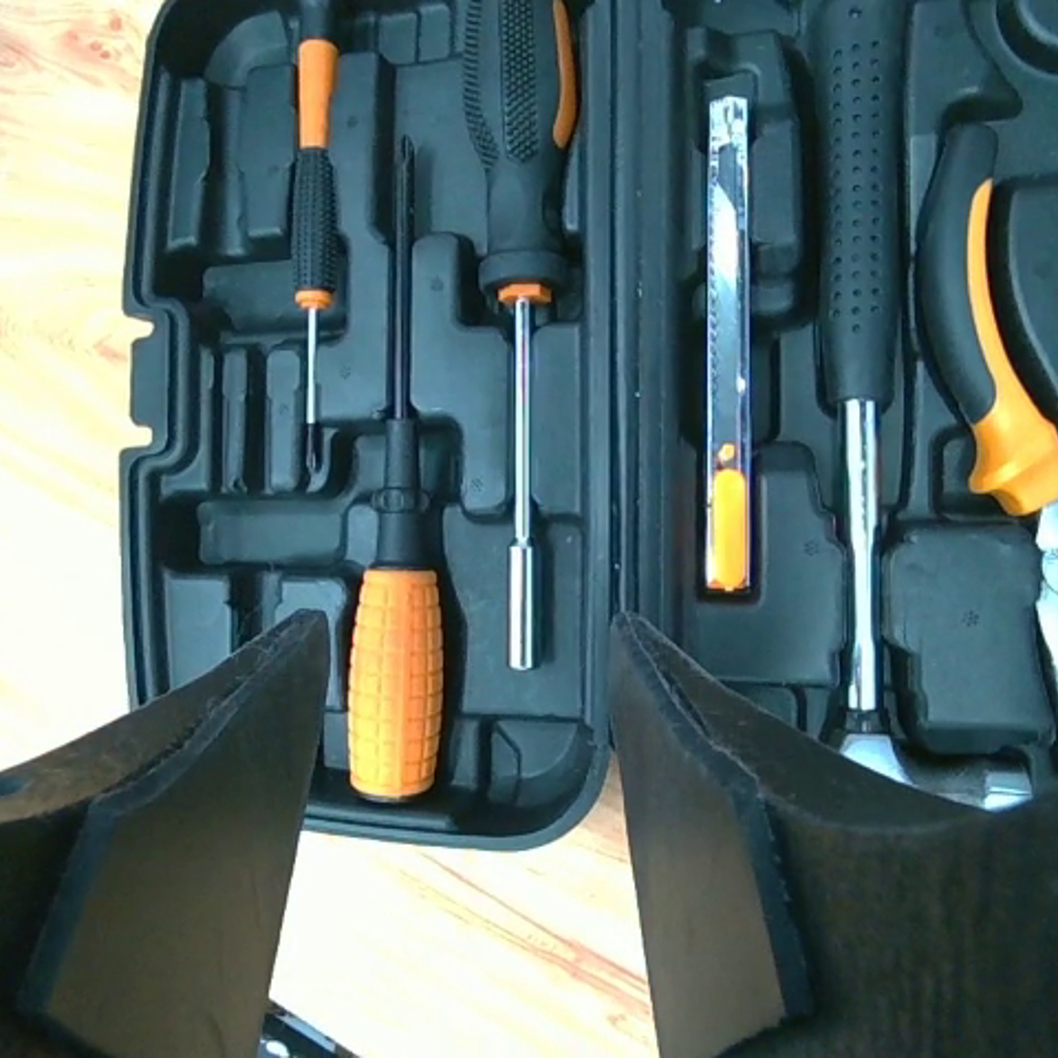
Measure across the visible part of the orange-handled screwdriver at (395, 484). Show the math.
Physical span ≈ 17.7 cm
Edges: (395, 173), (395, 799)
Span in pixels = 799 - 173 = 626 px
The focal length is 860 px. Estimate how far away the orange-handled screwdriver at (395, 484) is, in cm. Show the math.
Distance = focal length × physical span / span in pixels = 860 × 17.7 / 626 = 24.3 cm
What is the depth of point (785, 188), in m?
0.21
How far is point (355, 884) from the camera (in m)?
0.27
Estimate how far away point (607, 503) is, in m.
0.22
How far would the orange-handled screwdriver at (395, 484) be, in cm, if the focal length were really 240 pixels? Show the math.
Distance = focal length × physical span / span in pixels = 240 × 17.7 / 626 = 6.8 cm
